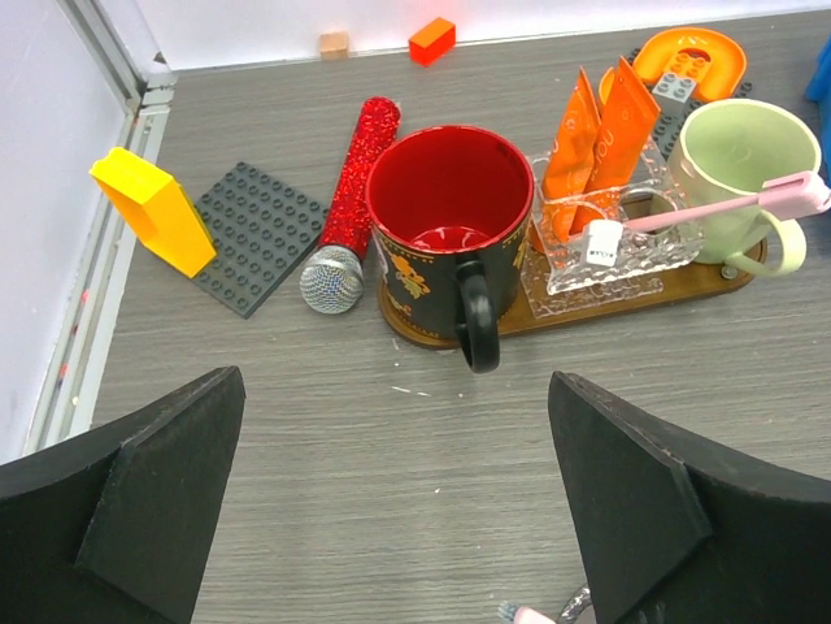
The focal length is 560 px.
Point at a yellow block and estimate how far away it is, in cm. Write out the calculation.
Position in the image: (146, 194)
Endpoints: (113, 149), (201, 269)
Span in the image = sqrt((201 - 113)**2 + (269 - 149)**2) = 149 px
True span ~ 11.4 cm
Depth = focal length * true span / span in the image = 560 * 11.4 / 149 = 42.8 cm
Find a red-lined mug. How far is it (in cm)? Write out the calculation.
Position in the image: (451, 176)
Endpoints: (430, 336), (458, 127)
Span in the image = sqrt((458 - 430)**2 + (336 - 127)**2) = 211 px
True span ~ 14.4 cm
Depth = focal length * true span / span in the image = 560 * 14.4 / 211 = 38.2 cm
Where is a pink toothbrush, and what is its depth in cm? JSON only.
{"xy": [795, 195], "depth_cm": 28.0}
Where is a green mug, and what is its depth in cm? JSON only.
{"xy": [745, 143], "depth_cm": 40.7}
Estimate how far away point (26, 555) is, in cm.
6.4
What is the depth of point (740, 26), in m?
0.602
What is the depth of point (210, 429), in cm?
12.5
